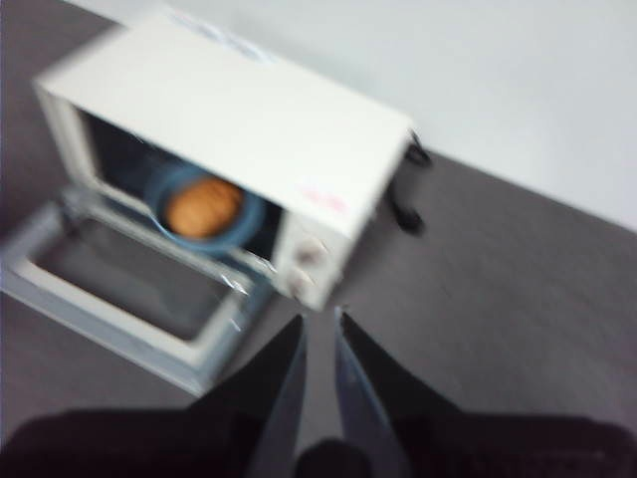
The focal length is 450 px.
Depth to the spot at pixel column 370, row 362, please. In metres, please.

The range from the camera to the spot at pixel column 370, row 362 is 0.098 m.

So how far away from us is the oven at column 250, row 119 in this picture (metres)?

Relative to the camera, the oven at column 250, row 119 sits at a depth of 0.481 m.

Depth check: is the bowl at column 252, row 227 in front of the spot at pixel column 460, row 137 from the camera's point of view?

Yes

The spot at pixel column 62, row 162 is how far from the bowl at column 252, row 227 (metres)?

The Euclidean distance from the bowl at column 252, row 227 to the spot at pixel column 62, row 162 measures 0.340 m.

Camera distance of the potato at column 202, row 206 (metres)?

The distance from the camera to the potato at column 202, row 206 comes out to 0.494 m.

